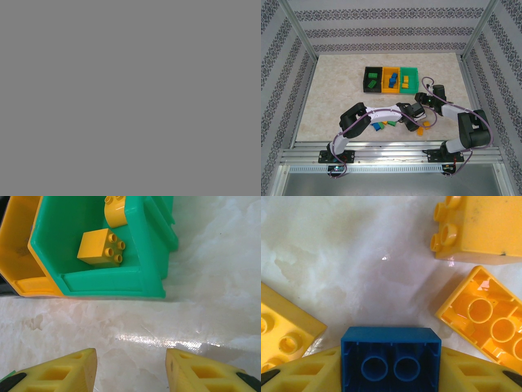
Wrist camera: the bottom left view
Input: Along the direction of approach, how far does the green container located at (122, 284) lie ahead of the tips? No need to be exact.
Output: The green container located at (122, 284) is 6 centimeters ahead.
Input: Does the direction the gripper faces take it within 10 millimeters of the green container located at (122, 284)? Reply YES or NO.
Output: NO
